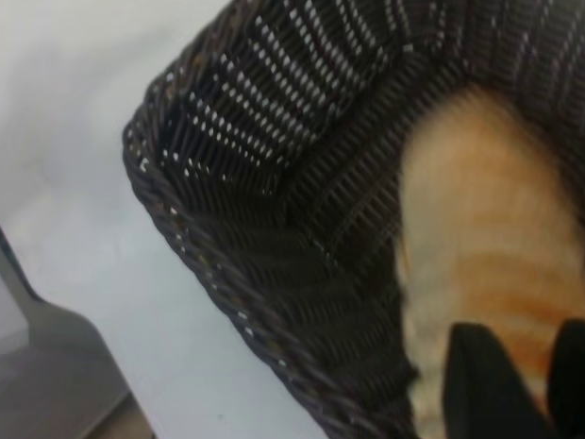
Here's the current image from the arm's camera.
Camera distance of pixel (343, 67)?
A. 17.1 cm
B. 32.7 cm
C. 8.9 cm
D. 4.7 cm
B
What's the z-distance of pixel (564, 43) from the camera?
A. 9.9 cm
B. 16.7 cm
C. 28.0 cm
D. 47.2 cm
C
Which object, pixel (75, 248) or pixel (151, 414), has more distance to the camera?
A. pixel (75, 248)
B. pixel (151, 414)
A
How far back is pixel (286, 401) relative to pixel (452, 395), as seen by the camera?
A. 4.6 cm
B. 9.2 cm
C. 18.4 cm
C
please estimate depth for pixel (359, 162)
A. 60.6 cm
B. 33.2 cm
B
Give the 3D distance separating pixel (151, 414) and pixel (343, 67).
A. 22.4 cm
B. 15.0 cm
A
